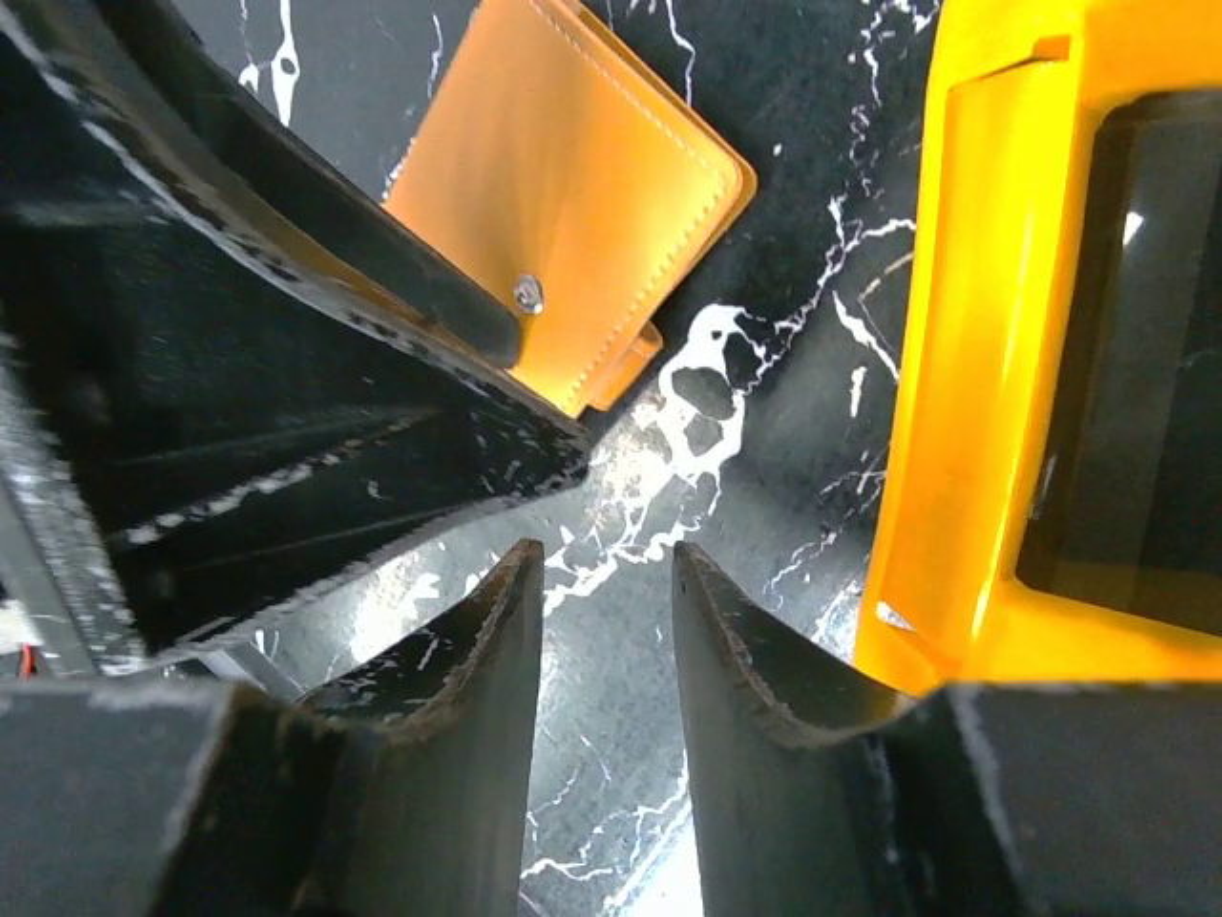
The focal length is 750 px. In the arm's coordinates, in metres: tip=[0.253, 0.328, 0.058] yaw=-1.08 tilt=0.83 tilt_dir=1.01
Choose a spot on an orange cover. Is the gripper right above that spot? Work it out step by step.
Orange cover: at (558, 167)
Where the gripper would land: (696, 516)
Gap right in the picture ≈ -0.022 m
Gap up in the picture ≈ 0.081 m
Picture right, in the arm's axes = (cos(yaw), sin(yaw)) = (cos(-1.08), sin(-1.08)) = (0.471, -0.882)
Picture up, in the arm's axes = (-sin(yaw), cos(yaw)) = (0.882, 0.471)
Move = gap right × picture right + gap up × picture up = -0.022 × (0.471, -0.882) + 0.081 × (0.882, 0.471) = (0.061, 0.058) m
New position = tip + move = (0.253, 0.328) + (0.061, 0.058) = (0.314, 0.386) m
Length of the move = √(0.061² + 0.058²) = 0.084 m
Lined up (within 0.02 m)? 0.084 ≥ 0.02, so no
